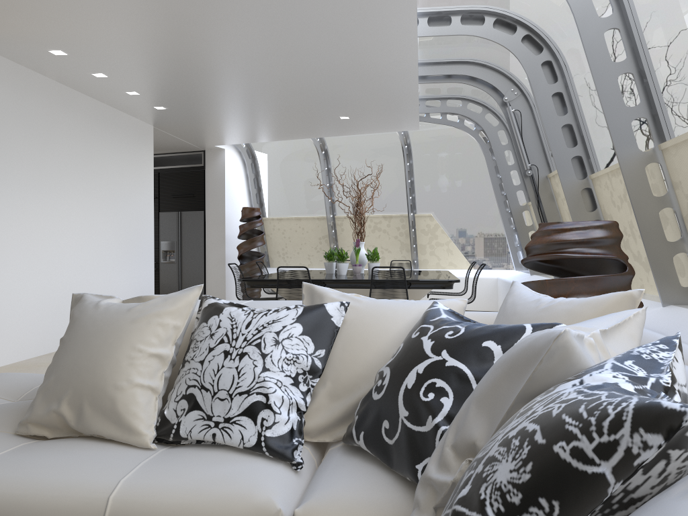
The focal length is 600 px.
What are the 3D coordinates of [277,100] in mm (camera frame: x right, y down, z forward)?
(-812, -1914, 7238)

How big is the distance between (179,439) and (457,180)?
8.98 m

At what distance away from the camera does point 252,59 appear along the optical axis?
568 centimetres

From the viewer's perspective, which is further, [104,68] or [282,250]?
[282,250]

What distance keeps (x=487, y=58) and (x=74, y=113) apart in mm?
4678

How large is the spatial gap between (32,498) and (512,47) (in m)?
5.10

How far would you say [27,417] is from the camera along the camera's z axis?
1951 millimetres

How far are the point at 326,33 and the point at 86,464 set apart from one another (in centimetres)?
419

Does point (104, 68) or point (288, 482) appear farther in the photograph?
point (104, 68)

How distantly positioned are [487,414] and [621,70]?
3355 millimetres

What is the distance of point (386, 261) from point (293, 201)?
6.99 feet

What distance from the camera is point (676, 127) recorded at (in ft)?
11.7

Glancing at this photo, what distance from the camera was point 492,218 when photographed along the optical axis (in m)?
10.2

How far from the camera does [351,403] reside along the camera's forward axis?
1.87m

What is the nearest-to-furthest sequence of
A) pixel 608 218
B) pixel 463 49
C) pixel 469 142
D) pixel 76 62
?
pixel 608 218 < pixel 76 62 < pixel 463 49 < pixel 469 142

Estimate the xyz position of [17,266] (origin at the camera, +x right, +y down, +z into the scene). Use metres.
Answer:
(-3.17, 0.08, 5.78)

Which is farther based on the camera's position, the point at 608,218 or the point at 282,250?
the point at 282,250

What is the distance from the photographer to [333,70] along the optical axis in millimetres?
6023

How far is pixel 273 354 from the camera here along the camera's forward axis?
72.1 inches

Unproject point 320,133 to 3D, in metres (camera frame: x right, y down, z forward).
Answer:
(-0.37, -1.94, 9.28)

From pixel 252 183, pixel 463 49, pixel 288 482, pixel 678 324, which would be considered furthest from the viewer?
pixel 252 183

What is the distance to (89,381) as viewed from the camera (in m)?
1.88

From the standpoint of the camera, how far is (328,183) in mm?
11042
